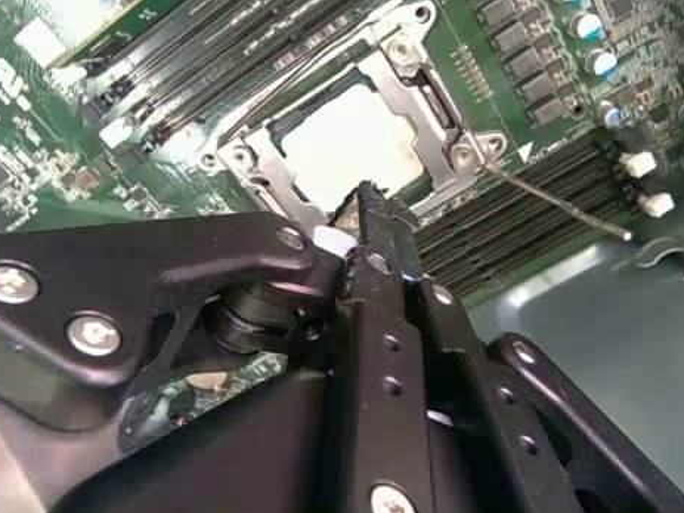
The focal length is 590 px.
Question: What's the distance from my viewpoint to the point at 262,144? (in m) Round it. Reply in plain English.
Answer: Around 0.21 meters.

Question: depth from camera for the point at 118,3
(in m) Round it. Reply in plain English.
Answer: I'd estimate 0.20 meters.

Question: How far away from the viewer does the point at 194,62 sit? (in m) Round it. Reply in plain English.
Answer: It's about 0.20 meters away.

